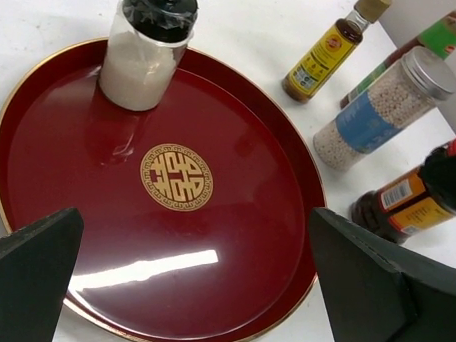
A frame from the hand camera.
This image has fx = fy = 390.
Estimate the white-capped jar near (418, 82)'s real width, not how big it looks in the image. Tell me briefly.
5cm or so.
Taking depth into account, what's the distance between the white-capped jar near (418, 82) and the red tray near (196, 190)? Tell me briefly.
Somewhere around 23cm.
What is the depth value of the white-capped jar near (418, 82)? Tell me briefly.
Looks like 36cm.
